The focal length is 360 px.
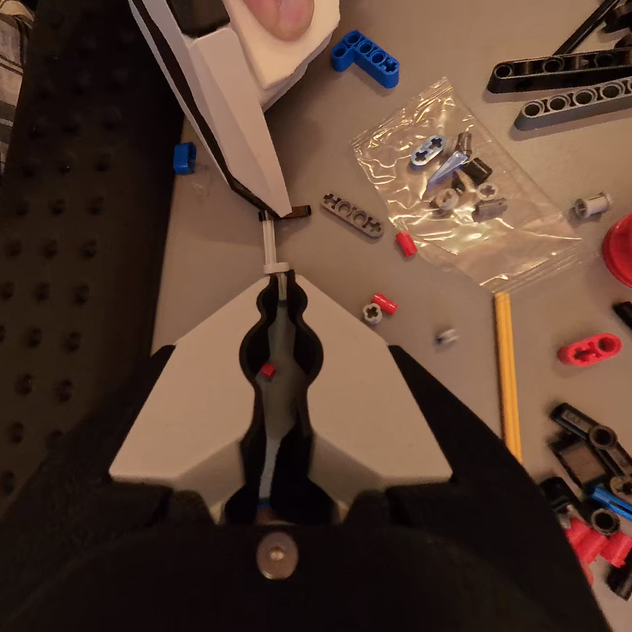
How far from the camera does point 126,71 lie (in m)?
0.165

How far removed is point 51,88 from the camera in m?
0.173

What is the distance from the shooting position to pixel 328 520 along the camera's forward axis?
140mm

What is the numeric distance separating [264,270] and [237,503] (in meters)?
0.099

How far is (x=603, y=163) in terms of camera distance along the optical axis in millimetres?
140

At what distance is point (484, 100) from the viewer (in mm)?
151

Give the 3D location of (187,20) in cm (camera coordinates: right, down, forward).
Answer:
(-3.8, -8.5, 9.7)

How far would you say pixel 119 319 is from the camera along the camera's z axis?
0.151 meters

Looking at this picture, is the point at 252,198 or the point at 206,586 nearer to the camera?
the point at 206,586

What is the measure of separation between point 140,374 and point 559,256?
14.5 cm

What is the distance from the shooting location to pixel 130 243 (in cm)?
15.6

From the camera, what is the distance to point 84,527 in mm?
53

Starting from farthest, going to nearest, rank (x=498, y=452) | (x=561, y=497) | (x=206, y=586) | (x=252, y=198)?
(x=252, y=198) → (x=561, y=497) → (x=498, y=452) → (x=206, y=586)

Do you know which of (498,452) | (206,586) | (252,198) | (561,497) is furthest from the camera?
(252,198)

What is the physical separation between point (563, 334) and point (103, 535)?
5.79 inches

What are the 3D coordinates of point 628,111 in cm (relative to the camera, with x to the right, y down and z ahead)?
(11.2, -7.5, 14.1)

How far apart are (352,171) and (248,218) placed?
0.051 meters

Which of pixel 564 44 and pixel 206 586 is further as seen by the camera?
pixel 564 44

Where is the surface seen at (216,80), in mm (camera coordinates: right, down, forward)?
(-32, -74, 108)

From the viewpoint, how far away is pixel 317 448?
0.234 ft

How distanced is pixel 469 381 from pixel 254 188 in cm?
10.9

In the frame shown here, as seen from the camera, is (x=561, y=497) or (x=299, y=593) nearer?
(x=299, y=593)
